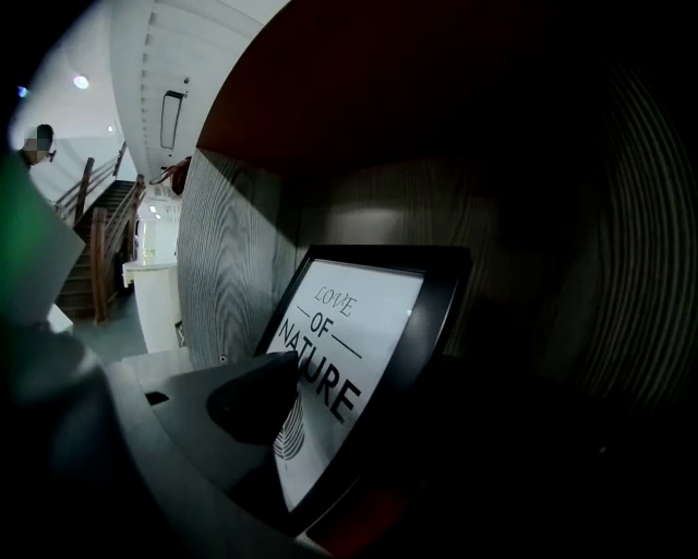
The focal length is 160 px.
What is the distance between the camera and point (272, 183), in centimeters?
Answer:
Depth: 16 cm.
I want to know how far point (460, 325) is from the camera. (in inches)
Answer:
Its depth is about 4 in.
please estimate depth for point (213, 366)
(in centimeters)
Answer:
Close to 13 cm.
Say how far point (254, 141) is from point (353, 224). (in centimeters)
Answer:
The distance is about 12 cm.
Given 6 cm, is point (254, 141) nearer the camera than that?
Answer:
Nope
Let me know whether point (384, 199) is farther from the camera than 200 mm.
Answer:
Nope
